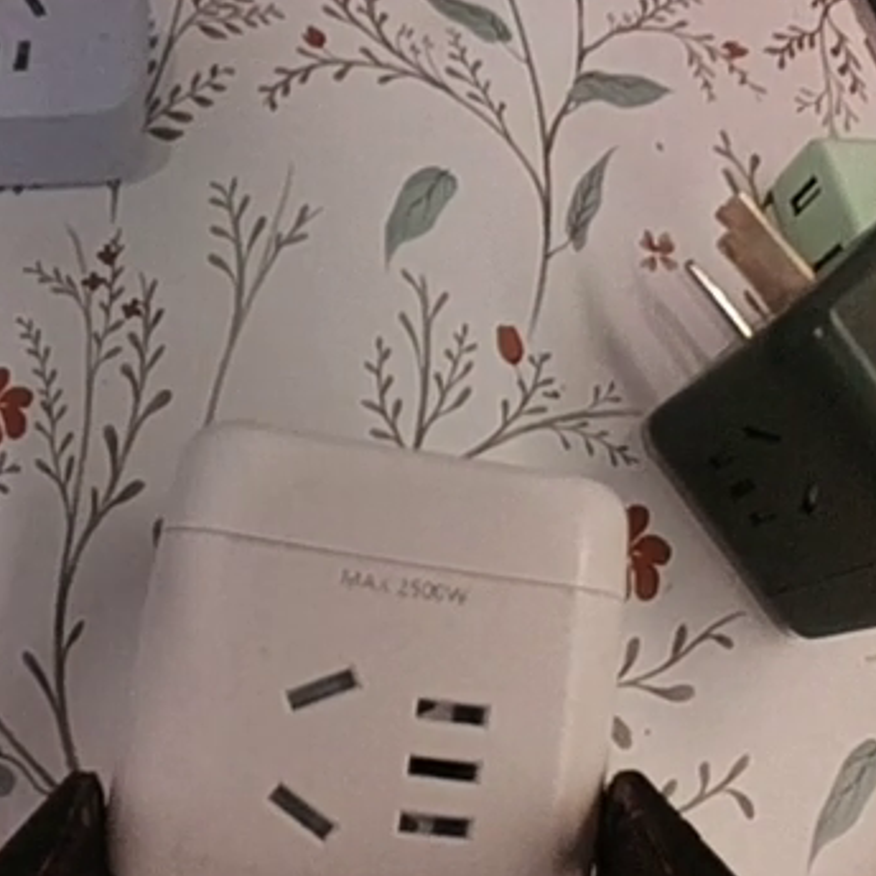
to reach the adapter at pixel column 872, row 452 do the jaws go right? Yes or no?
Answer: Yes.
To aim at the adapter at pixel column 872, row 452, must I shift up or down in what my camera sees? Reply in plain English.
Answer: Up, toward the adapter at pixel column 872, row 452.
Along the line the hand is pointing, how far ahead of the fingertips does the white plug at pixel column 378, row 645 lie? Roughly is fine. Reply in plain English.
Answer: Still 8 mm.
How far ahead along the tool axis is the adapter at pixel column 872, row 452 from the TCP? Roughly is fine. Reply in plain English.
Answer: About 37 mm.
